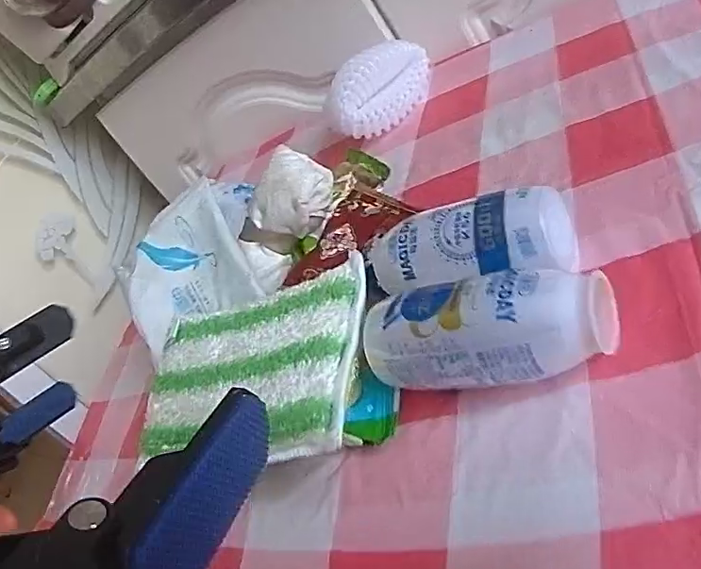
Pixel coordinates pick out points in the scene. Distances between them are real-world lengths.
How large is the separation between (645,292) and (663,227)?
0.034 m

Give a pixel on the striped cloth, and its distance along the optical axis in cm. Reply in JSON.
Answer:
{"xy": [263, 358], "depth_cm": 25.0}

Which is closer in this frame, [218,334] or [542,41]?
[218,334]

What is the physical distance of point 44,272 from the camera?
680 mm

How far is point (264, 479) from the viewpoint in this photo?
0.274 metres

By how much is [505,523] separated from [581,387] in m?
0.057

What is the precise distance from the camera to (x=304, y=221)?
32.5 centimetres

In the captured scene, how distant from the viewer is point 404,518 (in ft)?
0.688

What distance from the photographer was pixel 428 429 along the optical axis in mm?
230

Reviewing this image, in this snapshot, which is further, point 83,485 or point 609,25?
point 83,485

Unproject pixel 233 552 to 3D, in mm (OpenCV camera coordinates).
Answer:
(-63, 128, 256)

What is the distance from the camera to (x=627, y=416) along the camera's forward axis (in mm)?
175

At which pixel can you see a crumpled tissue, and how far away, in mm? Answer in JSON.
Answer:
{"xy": [292, 188], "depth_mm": 319}

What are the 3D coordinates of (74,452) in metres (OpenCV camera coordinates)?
(-0.242, 0.143, 0.440)

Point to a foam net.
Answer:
(381,89)

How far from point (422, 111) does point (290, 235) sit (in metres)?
0.166

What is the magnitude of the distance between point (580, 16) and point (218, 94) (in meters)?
0.382

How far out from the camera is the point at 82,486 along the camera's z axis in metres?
0.395

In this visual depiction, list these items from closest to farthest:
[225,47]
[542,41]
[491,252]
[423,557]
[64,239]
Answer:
[423,557]
[491,252]
[542,41]
[225,47]
[64,239]

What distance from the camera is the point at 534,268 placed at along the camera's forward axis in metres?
0.215
